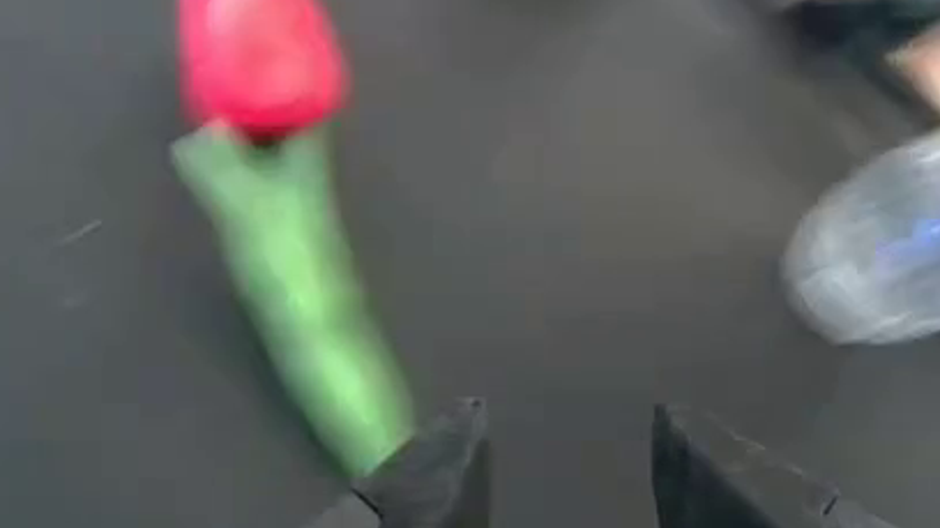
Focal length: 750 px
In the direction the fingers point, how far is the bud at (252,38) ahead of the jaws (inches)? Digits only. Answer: 4.2
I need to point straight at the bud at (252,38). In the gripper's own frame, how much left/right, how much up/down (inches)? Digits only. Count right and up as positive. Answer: [-3.1, 2.2]
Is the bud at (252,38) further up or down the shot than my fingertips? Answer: up
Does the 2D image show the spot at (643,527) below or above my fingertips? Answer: below
